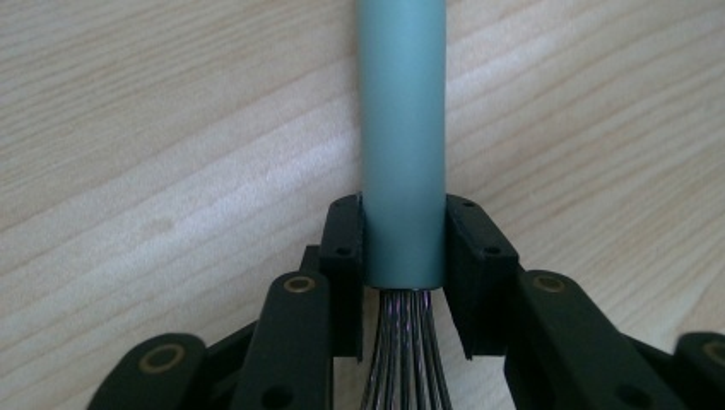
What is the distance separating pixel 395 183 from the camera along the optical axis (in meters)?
0.08

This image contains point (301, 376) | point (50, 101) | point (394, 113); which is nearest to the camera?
point (301, 376)

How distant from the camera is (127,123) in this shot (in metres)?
0.11

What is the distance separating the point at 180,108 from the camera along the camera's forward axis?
0.11m

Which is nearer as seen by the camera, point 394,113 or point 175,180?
point 394,113

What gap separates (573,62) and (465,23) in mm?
38

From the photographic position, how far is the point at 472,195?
0.389ft

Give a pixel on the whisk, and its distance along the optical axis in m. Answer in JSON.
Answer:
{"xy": [402, 128], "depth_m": 0.082}

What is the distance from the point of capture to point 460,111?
119mm

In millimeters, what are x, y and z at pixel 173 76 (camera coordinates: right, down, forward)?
(-57, -39, 112)

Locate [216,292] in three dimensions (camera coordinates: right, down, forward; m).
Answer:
(-0.044, 0.027, 0.112)

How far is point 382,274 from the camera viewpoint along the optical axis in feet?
0.29

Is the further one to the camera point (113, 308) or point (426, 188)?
point (113, 308)

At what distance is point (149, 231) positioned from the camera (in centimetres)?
11.1

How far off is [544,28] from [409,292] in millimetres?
99

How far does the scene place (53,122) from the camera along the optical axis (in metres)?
0.11

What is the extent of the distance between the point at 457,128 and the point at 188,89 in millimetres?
84

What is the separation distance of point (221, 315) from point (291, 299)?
2.21 inches
